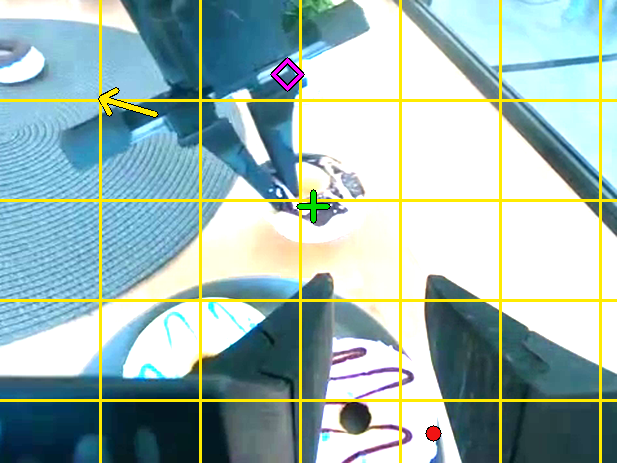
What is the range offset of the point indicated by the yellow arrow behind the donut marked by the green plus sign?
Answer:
12.2 centimetres
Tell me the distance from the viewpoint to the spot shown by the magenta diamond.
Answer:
23.3 centimetres
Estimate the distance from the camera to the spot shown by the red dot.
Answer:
19.9 centimetres
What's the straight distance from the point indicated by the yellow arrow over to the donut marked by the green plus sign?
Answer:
24.8 centimetres
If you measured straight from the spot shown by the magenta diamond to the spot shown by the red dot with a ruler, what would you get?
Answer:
20.2 centimetres
